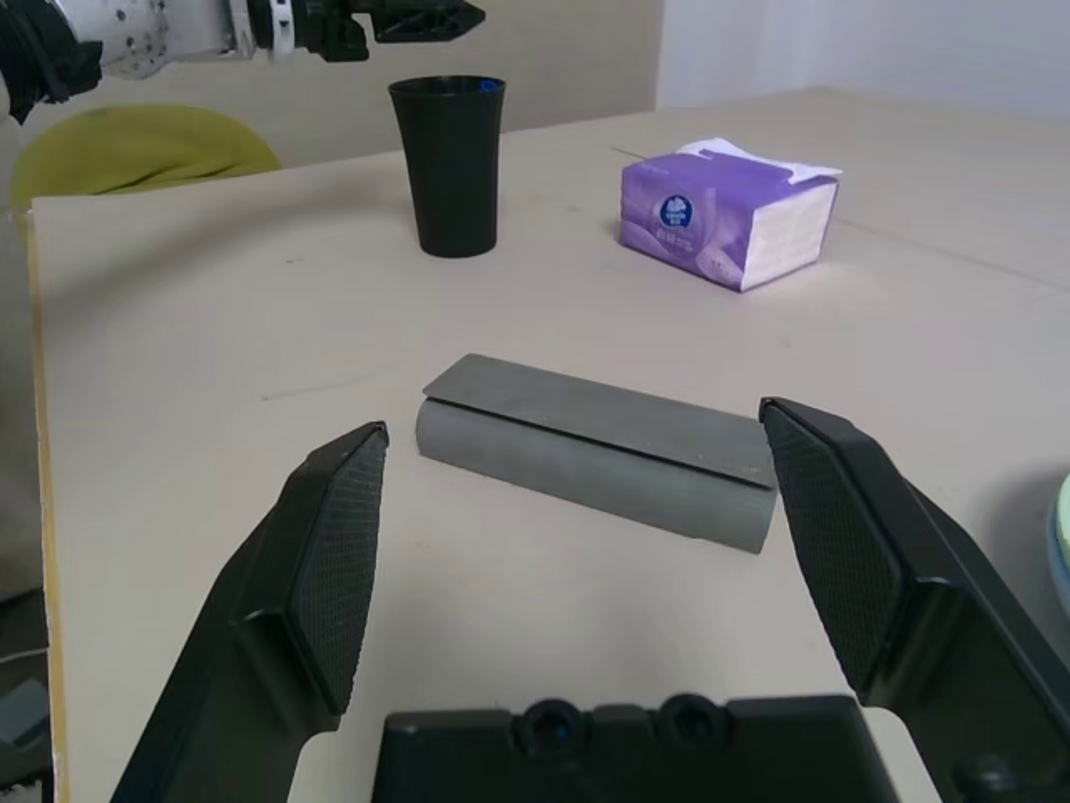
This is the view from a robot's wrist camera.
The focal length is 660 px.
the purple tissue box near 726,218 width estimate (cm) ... 9.1
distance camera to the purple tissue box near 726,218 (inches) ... 17.0
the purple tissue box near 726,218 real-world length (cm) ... 14.9
